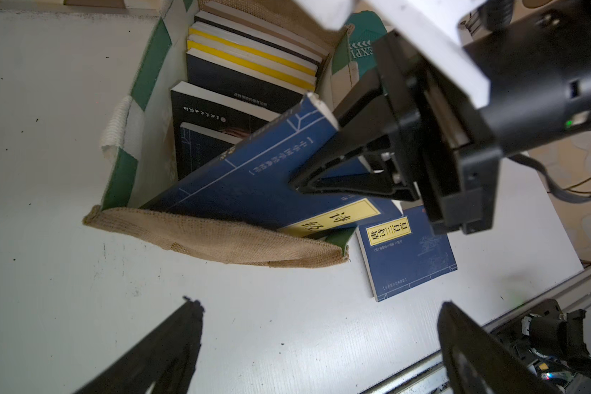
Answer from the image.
Q: In terms of horizontal position, is the gripper to the right of the canvas bag near (137, 141)? Yes or no?
A: yes
Q: If the robot picked up the book near (407, 255), which way would it have to carry it in the image to reach the canvas bag near (137, 141), down or up?
A: up
Q: Taking the book near (407, 255) as the reference point, is the canvas bag near (137, 141) to the right or to the left in the picture?
A: left
Q: Which way does the canvas bag near (137, 141) need to move relative to the camera to reach the book near (407, 255), farther or closer?
A: farther
